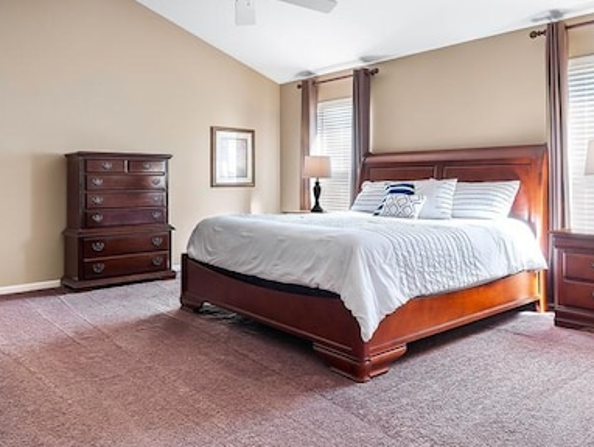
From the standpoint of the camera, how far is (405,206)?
184 inches

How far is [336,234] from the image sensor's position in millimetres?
3263

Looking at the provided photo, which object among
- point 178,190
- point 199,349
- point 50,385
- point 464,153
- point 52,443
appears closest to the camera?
point 52,443

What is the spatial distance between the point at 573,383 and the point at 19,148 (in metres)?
5.25

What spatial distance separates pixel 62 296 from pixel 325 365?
10.2 ft

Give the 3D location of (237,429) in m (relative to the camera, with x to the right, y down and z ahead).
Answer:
(-0.27, 0.93, 2.42)

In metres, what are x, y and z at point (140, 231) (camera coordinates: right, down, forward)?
(-1.69, 0.08, 5.79)

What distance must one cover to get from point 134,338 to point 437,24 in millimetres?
3939

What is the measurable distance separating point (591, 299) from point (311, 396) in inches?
94.2

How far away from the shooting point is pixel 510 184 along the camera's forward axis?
182 inches

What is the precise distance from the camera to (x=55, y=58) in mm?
5541

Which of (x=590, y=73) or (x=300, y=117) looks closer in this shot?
(x=590, y=73)

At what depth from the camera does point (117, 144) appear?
605 centimetres

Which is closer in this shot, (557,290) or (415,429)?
(415,429)

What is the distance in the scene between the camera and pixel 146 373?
3121 millimetres

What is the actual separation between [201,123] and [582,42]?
4373mm

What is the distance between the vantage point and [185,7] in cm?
595

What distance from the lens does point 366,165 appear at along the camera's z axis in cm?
608

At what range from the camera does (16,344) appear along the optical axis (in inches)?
145

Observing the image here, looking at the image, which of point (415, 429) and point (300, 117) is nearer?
point (415, 429)

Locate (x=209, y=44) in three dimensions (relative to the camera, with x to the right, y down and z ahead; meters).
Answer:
(-1.12, -2.30, 6.74)

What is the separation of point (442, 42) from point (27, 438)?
491cm

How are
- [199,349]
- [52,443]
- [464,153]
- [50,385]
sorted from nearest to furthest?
[52,443]
[50,385]
[199,349]
[464,153]
